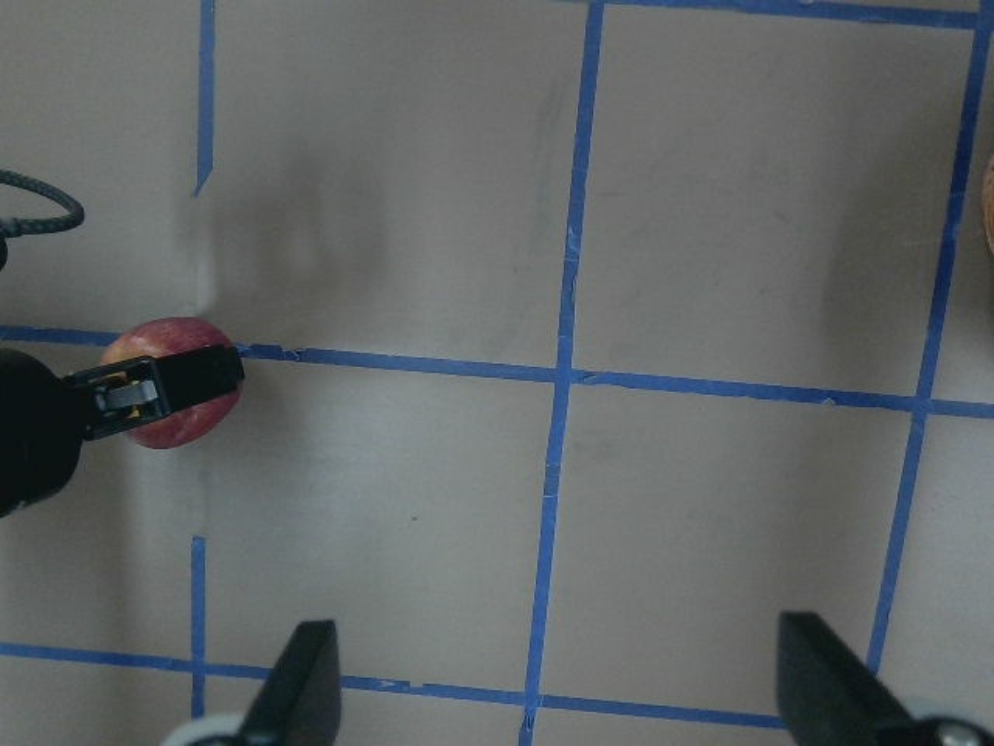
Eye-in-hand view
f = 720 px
Prompt: How far away along the pointing direction is the red apple at (x=160, y=338) from the gripper fingertips (centimeters)? A rough figure will do. Answer in a sentence.
Response: For the fingertips to be even with the red apple at (x=160, y=338), the arm must advance 28 centimetres.

Prompt: Gripper-to-red apple at (x=160, y=338) alignment offset, please. (in centimeters) A rough figure will do. Answer in a sentence.
Response: You point straight at the red apple at (x=160, y=338) after moving 22 centimetres to the left and 5 centimetres up.

